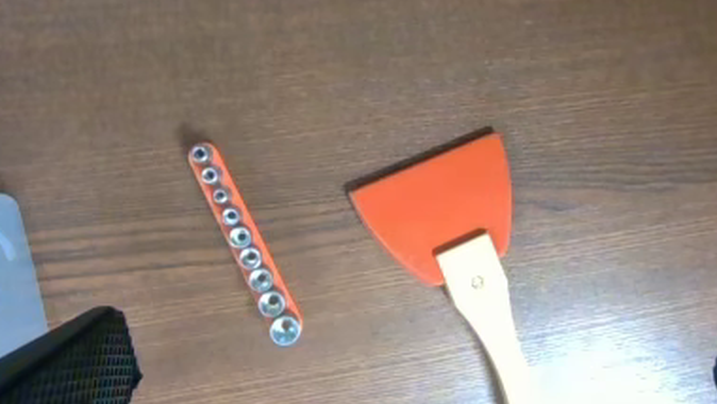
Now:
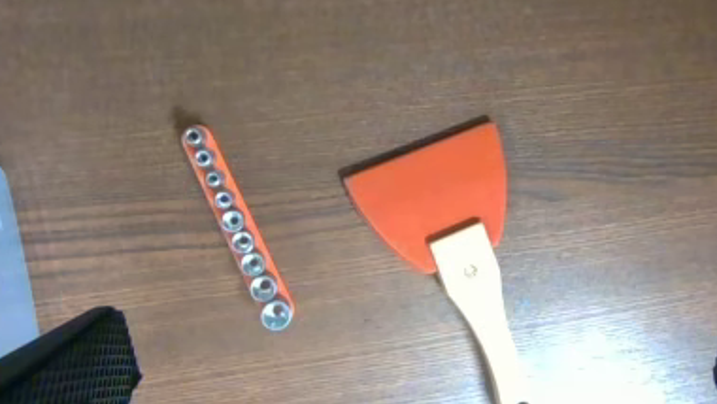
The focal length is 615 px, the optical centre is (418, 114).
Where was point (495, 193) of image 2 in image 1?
[500, 203]
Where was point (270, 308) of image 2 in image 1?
[279, 323]
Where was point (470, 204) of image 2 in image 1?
[476, 215]
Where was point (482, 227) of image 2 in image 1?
[488, 238]
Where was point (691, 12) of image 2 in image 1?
[692, 18]
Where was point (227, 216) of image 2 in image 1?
[234, 232]
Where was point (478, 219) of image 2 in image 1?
[484, 230]
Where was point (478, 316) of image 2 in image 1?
[486, 327]
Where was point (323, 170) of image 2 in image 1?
[329, 184]
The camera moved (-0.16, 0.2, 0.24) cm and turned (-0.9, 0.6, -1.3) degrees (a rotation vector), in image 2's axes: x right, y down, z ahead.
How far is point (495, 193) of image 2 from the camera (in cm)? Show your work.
Same point in image 1: (500, 203)
Lens distortion: small
Without the rotation = (500, 203) rotated by (0.9, -0.6, 1.3) degrees = (491, 195)
Shift in x = 491 - 495 = -4 px, too small to triangulate
Depth by eye: about 37.4 cm
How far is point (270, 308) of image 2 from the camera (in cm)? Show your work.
Same point in image 1: (279, 323)
Lens distortion: small
Without the rotation = (279, 323) rotated by (0.9, -0.6, 1.3) degrees = (268, 310)
Shift in x = 268 - 270 = -2 px, too small to triangulate
Depth by eye: about 34.6 cm
